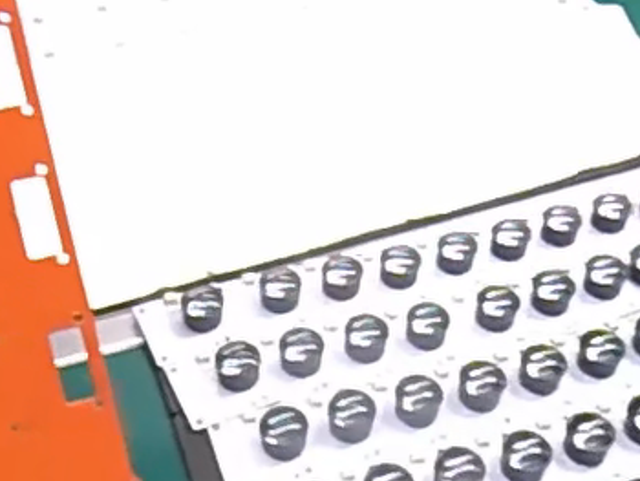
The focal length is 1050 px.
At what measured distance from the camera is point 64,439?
1.346 feet

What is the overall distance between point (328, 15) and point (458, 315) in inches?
12.08

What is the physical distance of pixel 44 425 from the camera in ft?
1.34

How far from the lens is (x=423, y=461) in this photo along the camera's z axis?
48.7cm

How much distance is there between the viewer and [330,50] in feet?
2.46

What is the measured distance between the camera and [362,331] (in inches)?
20.82

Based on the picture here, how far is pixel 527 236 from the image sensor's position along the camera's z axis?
1.959 ft

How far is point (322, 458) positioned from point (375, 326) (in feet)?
0.26

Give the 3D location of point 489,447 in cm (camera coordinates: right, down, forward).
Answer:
(7.9, 9.7, 49.5)

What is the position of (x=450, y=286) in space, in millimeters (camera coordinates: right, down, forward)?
(70, 25, 571)

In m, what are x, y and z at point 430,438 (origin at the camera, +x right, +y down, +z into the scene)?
(0.052, 0.093, 0.496)

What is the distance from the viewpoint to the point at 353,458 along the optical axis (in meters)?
0.49

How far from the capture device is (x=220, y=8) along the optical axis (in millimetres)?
772

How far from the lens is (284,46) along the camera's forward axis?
0.75 meters

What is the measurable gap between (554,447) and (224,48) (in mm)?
380
